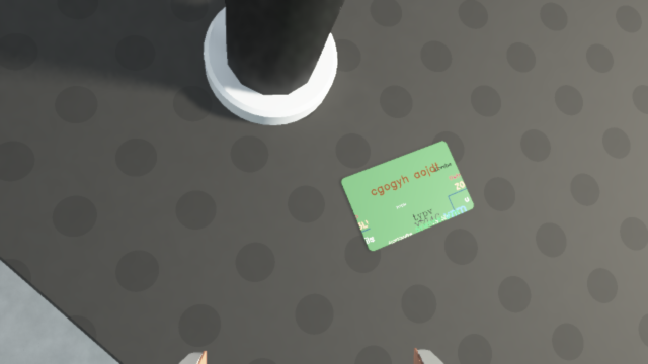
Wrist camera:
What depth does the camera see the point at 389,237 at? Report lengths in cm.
The depth is 33.6 cm.
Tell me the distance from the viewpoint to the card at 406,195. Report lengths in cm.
It's 34.4 cm away.
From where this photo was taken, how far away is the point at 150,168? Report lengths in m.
Roughly 0.315 m.
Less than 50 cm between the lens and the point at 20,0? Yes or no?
yes
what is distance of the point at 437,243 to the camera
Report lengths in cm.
34.2 cm from the camera.
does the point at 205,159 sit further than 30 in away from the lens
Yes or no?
no
